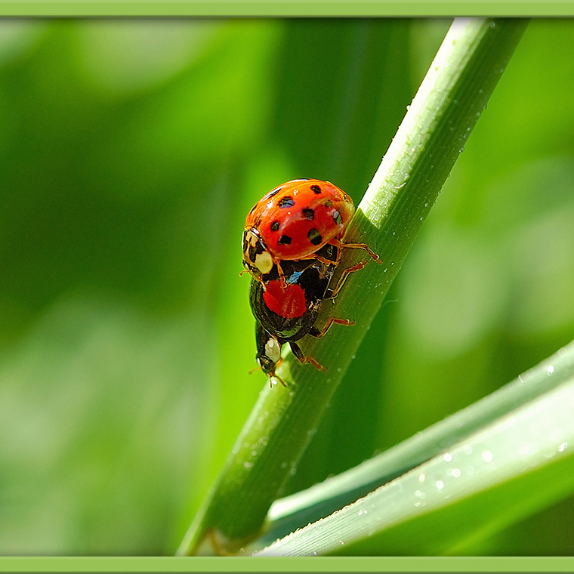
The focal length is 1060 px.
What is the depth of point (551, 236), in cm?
7.9
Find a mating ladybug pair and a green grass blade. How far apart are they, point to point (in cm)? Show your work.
Mating ladybug pair: at (295, 265), depth ≈ 5.5 cm
Green grass blade: at (364, 287), depth ≈ 4.8 cm
Difference in the image plane ≈ 0.3 cm
Depth difference = 5.5 − 4.8 = 0.7 cm
Total distance = √(difference in the image plane² + depth difference²) = √(0.3² + 0.7²) = 0.8 cm
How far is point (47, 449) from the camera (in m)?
0.074
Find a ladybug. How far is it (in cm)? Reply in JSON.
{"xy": [294, 307], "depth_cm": 5.3}
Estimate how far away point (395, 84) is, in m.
0.063
